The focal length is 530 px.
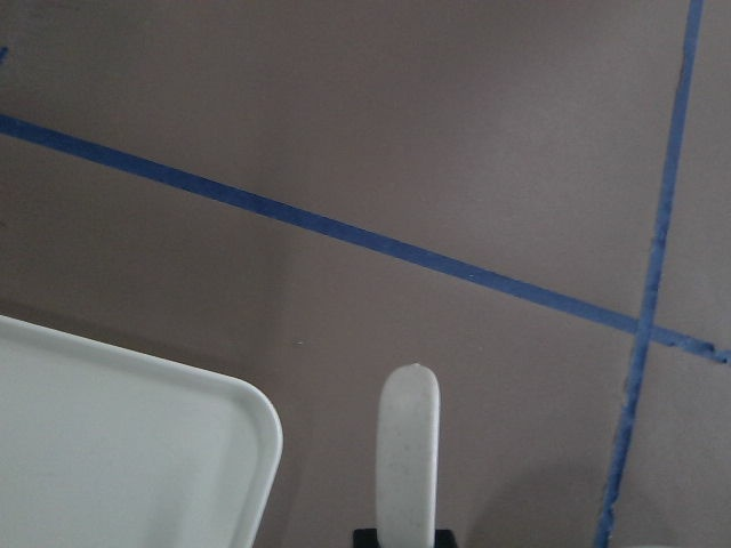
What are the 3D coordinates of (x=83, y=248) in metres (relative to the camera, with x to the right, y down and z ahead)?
(-0.145, -0.015, 0.272)

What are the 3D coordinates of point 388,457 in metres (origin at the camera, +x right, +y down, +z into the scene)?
(0.007, 0.052, 0.153)

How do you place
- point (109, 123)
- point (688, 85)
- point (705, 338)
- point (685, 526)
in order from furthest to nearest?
1. point (688, 85)
2. point (705, 338)
3. point (685, 526)
4. point (109, 123)

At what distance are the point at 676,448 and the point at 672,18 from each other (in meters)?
0.28

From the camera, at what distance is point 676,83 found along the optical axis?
35.3 cm

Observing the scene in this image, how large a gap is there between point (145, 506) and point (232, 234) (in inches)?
5.57

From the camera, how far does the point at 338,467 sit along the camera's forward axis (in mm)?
278

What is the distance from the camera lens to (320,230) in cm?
29.5

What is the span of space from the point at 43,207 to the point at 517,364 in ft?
0.88

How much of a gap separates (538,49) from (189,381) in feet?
0.95

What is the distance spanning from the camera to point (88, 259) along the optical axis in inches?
10.70

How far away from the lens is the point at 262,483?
26.4 cm

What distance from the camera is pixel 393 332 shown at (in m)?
0.29

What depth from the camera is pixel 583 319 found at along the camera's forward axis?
31.5 centimetres

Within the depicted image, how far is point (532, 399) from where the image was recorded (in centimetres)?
30.2

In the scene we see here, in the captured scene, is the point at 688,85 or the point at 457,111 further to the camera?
the point at 688,85

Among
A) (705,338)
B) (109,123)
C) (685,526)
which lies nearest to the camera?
(109,123)

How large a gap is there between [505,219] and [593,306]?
0.07 metres

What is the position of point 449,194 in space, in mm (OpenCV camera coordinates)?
(49, -49, 312)

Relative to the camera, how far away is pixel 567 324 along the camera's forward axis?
0.31 meters

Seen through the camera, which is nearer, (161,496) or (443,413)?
(161,496)

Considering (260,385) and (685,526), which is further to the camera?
(685,526)

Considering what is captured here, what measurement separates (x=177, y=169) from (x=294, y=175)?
0.06 metres
